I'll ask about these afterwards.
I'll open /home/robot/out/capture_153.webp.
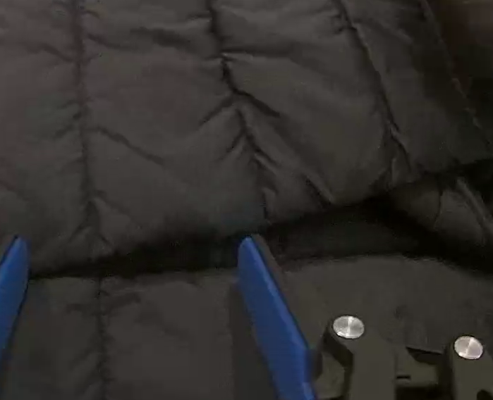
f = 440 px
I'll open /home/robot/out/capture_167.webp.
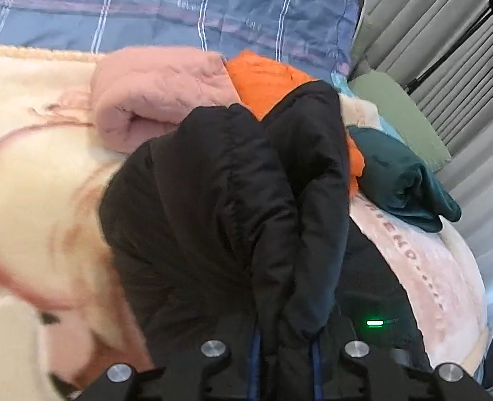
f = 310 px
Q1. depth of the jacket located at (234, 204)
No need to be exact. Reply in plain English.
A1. The camera sees the jacket located at (234, 204) at a depth of 116 mm.

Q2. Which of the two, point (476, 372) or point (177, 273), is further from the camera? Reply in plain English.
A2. Comparing point (177, 273) and point (476, 372), the more distant object is point (476, 372).

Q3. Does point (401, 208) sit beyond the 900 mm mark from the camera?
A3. no

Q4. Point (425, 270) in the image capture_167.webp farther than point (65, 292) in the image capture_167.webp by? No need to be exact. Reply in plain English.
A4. Subtracting the depth of point (65, 292) in the image capture_167.webp from that of point (425, 270) in the image capture_167.webp gives 241 mm.

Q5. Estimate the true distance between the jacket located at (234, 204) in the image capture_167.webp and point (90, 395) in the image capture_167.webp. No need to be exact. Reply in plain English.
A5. Straight-line distance, the jacket located at (234, 204) in the image capture_167.webp to point (90, 395) in the image capture_167.webp: 82 mm.

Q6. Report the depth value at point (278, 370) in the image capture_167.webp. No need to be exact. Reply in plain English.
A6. The depth of point (278, 370) in the image capture_167.webp is 85 mm.

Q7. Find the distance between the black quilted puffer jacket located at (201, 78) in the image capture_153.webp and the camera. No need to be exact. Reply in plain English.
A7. Measured from the camera, the black quilted puffer jacket located at (201, 78) in the image capture_153.webp is 160 mm away.

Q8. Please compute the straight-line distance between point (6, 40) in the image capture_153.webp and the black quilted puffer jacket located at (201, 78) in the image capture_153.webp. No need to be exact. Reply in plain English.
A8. The 3D distance between point (6, 40) in the image capture_153.webp and the black quilted puffer jacket located at (201, 78) in the image capture_153.webp comes to 81 mm.

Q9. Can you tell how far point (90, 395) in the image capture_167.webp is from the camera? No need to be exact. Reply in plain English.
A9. From the lens, point (90, 395) in the image capture_167.webp is about 58 mm away.

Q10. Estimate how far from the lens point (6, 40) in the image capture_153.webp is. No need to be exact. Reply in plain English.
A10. Seen from the camera, point (6, 40) in the image capture_153.webp lies at a depth of 144 mm.

